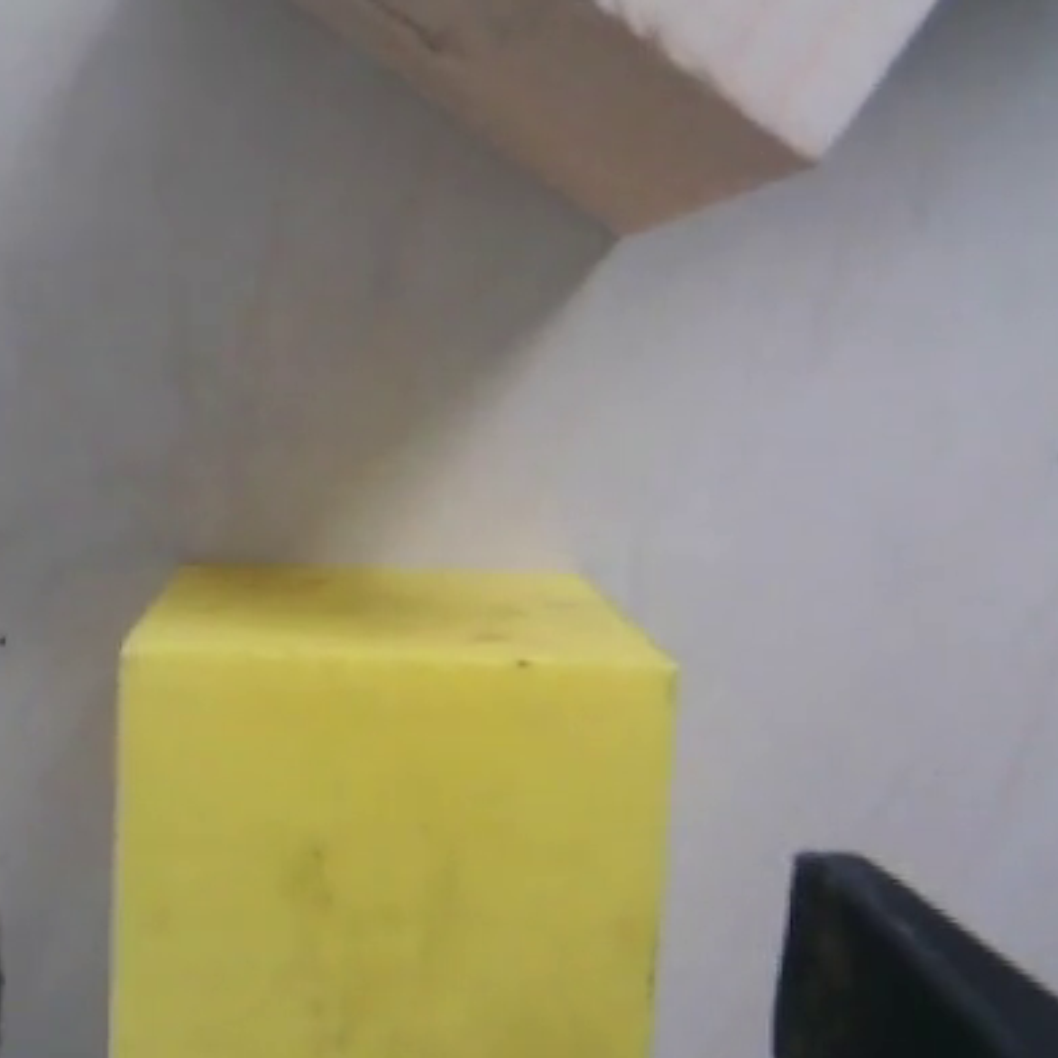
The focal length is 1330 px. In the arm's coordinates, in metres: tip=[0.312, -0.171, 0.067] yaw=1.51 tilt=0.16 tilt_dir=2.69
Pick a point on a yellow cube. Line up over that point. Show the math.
Yellow cube: at (391, 777)
Going straight down, the gripper lands at: (395, 858)
Offset right in the image: about 0.001 m
Offset up in the image: about 0.008 m
Image right, in the arm's axes = (cos(yaw), sin(yaw)) = (cos(1.51), sin(1.51)) = (0.061, 0.998)
Image up, in the arm's axes = (-sin(yaw), cos(yaw)) = (-0.998, 0.061)
Move = offset right * image right + offset up * image up = 0.001 * (0.061, 0.998) + 0.008 * (-0.998, 0.061) = (-0.008, 0.001) m
Goal = tip + move = (0.312, -0.171) + (-0.008, 0.001) = (0.304, -0.170) m
Distance to move = sqrt((-0.008)^2 + 0.001^2) = 0.008 m
Lined up already (within 0.02 m)? 0.008 < 0.02, so yes
